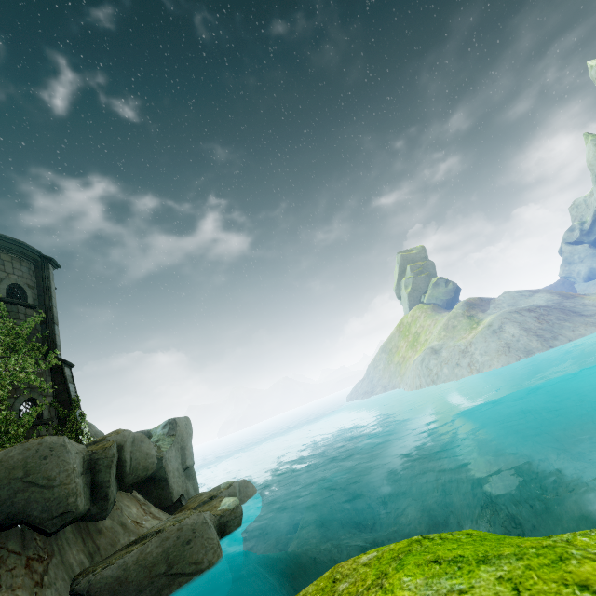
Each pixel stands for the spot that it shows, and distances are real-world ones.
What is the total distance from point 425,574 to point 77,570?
12584 mm

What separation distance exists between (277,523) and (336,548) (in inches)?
805

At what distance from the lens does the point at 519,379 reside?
24.6m

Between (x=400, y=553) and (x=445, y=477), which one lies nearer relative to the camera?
(x=400, y=553)

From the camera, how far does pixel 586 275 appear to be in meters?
49.3

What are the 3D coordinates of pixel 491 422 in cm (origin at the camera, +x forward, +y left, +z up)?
(2239, -1452, -934)

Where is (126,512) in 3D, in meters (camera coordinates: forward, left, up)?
(11.12, 6.41, -8.01)

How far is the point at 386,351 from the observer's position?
59.4 metres

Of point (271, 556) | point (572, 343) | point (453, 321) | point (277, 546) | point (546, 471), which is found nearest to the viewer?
point (271, 556)

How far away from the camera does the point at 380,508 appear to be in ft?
82.3

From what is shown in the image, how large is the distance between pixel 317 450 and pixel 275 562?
1458 inches

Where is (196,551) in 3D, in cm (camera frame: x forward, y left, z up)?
(898, 307, -765)

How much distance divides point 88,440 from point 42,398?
2.88 m

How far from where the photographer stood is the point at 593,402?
19.9 metres

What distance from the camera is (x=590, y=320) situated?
2750 cm

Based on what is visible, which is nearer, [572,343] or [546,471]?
[546,471]

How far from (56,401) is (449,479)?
2425cm

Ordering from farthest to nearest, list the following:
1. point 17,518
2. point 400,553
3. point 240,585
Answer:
point 240,585 → point 17,518 → point 400,553

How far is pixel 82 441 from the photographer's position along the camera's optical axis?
40.7ft

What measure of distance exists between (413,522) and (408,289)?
4749 cm

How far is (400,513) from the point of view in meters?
22.6

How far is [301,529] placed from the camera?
24031 millimetres

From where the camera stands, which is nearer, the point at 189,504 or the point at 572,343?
the point at 189,504
